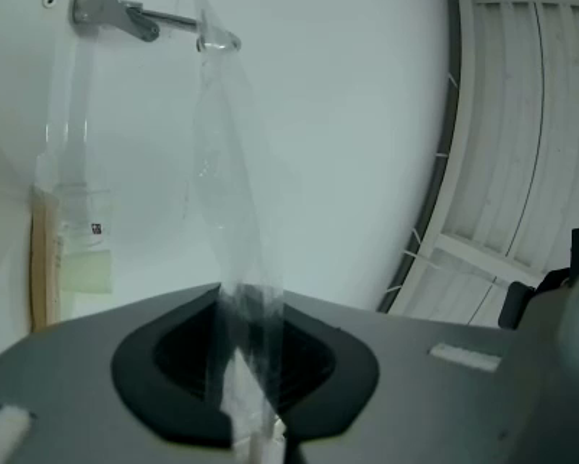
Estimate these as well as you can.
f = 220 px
<question>More than 5 inches between the camera and the label at (71, 245)?</question>
<answer>yes</answer>
<question>Find the distance between the tap at (136, 18) and the label at (71, 245).</question>
<answer>14.0 inches</answer>
<question>I'd like to know the distance between pixel (57, 88) and pixel (257, 136).</question>
<answer>15.9 inches</answer>
<question>Pixel (257, 136) closer than the tap at (136, 18)?</question>
<answer>no</answer>
<question>how far away is pixel (321, 32) from the camera in this shot</question>
<answer>17.5 inches</answer>
<question>Would you say pixel (387, 133) or pixel (348, 68) is farther from the camera?</question>
<answer>pixel (387, 133)</answer>
